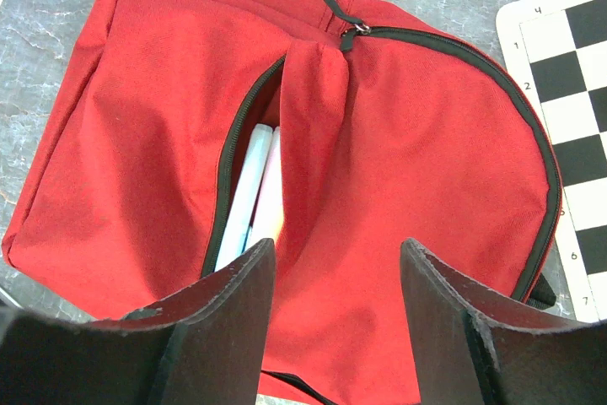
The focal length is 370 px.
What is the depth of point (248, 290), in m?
0.10
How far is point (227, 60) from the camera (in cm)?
25.1
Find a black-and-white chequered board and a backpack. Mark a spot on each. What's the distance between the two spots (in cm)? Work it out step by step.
Black-and-white chequered board: at (567, 38), depth ~ 30.8 cm
Backpack: at (418, 158), depth ~ 26.9 cm
Offset across the image ~ 17.3 cm
Depth offset = 30.8 - 26.9 = 3.9 cm
Distance = sqrt(offset across the image**2 + depth offset**2) = sqrt(17.3**2 + 3.9**2) = 17.7 cm
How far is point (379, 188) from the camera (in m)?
0.28
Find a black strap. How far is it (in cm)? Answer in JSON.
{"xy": [289, 379], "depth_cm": 29.1}
